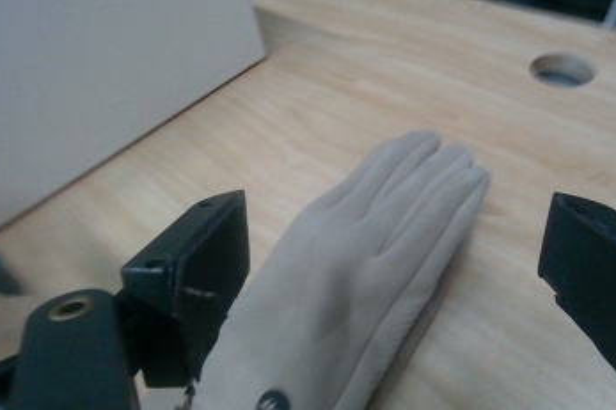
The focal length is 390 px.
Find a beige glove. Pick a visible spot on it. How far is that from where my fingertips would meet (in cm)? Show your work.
Where the fingertips would meet: pixel (386, 226), depth ≈ 11.2 cm
Beige glove: pixel (323, 313), depth ≈ 17.6 cm
Ahead = object depth − fingertip depth = 17.6 − 11.2 = 6.4 cm
Right of the fingertips ≈ -2.3 cm
Down from the fingertips ≈ 4.4 cm
Straight-line distance = √(ahead² + right² + down²) = √(6.4² + (-2.3)² + 4.4²) = 8.1 cm
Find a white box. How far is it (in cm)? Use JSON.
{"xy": [103, 55], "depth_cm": 26.2}
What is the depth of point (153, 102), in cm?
30.3
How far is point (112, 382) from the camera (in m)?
0.048
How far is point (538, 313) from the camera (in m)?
0.194
